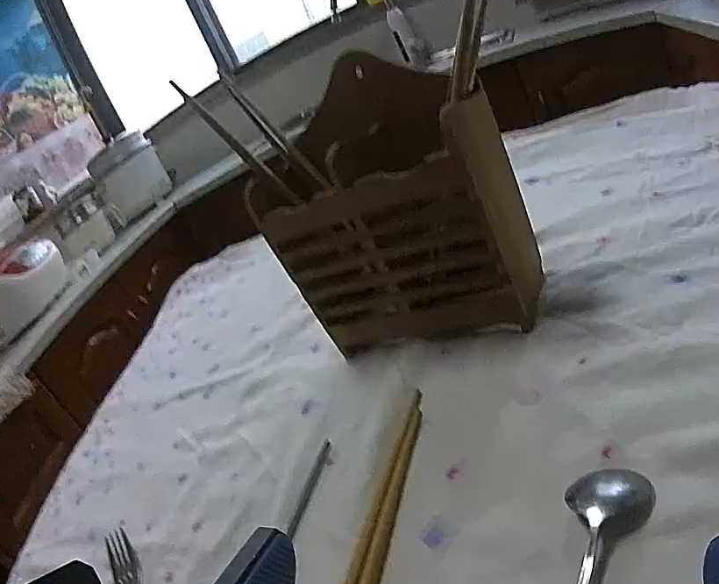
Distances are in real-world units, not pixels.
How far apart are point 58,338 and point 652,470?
4.226ft

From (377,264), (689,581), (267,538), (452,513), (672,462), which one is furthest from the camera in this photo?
(377,264)

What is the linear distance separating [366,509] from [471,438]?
0.210ft

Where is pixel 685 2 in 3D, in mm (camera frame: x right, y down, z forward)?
(714, -750, 1001)

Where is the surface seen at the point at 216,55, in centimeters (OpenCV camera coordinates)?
(-64.7, -99.5, 207.7)

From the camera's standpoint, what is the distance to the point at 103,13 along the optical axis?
6.791ft

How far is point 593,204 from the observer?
39.5cm

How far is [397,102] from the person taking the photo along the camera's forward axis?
326mm

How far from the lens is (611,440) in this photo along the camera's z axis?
0.686 ft

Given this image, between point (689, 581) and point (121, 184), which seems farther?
point (121, 184)

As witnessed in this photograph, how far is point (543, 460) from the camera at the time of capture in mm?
221

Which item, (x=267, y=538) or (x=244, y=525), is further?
(x=244, y=525)

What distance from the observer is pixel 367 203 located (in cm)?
30.4

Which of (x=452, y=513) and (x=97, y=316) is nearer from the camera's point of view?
(x=452, y=513)

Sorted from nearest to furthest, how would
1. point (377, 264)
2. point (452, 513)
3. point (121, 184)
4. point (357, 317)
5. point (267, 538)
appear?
1. point (267, 538)
2. point (452, 513)
3. point (377, 264)
4. point (357, 317)
5. point (121, 184)

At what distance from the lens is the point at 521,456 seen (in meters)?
0.230

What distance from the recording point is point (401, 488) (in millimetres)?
251

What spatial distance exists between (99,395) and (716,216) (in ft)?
4.262

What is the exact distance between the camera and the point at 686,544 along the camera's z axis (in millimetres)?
151

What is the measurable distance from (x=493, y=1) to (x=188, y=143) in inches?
52.41

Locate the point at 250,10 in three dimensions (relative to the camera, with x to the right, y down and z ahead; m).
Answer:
(-0.505, -1.147, 1.976)

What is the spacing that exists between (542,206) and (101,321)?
1192 mm

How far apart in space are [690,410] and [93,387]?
129.8cm
